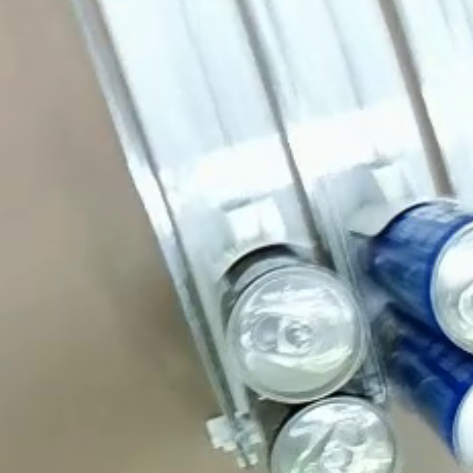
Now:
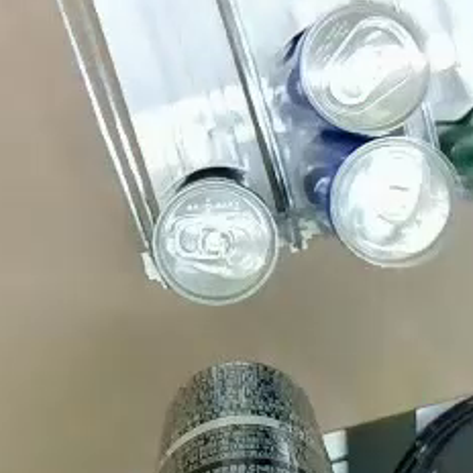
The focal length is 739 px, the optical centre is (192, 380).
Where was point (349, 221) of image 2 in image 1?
[472, 445]
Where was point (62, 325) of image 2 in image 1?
out of view
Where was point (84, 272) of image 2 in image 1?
[145, 444]
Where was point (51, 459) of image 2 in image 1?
out of view
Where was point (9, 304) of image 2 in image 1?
out of view
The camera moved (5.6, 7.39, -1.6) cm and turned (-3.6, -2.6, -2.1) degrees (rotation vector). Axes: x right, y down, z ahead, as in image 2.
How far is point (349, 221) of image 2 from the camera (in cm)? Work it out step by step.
Same point in image 1: (472, 445)
Lens distortion: too large to triangulate
Estimated depth ~ 27.9 cm
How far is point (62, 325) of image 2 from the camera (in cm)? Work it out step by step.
Same point in image 1: out of view, so can't triangulate
Estimated depth ~ 44.9 cm
